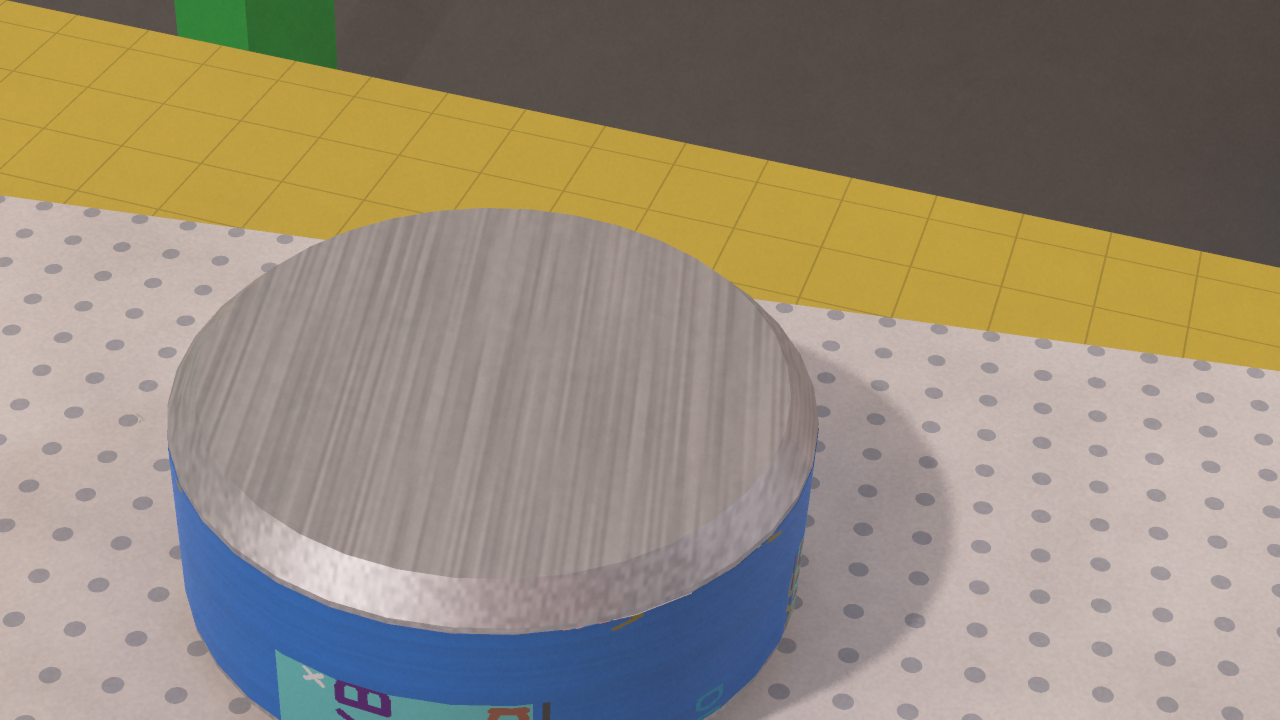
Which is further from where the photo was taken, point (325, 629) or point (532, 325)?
point (532, 325)

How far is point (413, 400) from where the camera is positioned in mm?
261

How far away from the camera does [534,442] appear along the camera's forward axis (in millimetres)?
256

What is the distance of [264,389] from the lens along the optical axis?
0.261 meters

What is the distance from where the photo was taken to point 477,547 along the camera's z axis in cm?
24.0

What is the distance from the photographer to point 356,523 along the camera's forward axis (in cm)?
24.2

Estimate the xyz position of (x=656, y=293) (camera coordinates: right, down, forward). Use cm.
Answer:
(0.2, -0.9, 28.2)

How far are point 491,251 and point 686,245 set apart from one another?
0.074 metres

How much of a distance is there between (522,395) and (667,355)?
2.1 cm

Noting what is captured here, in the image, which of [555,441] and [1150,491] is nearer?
[555,441]

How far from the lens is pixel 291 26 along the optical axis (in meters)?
1.431

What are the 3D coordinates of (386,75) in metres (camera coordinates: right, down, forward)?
(-0.211, -0.237, 1.700)

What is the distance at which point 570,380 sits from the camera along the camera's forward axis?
266 millimetres

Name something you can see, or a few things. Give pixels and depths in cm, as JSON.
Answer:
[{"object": "can", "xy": [491, 476], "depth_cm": 25.0}]

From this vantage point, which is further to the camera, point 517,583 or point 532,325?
point 532,325

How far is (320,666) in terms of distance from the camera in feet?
0.806

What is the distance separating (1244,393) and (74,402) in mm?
184

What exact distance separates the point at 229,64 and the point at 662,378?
0.540 feet
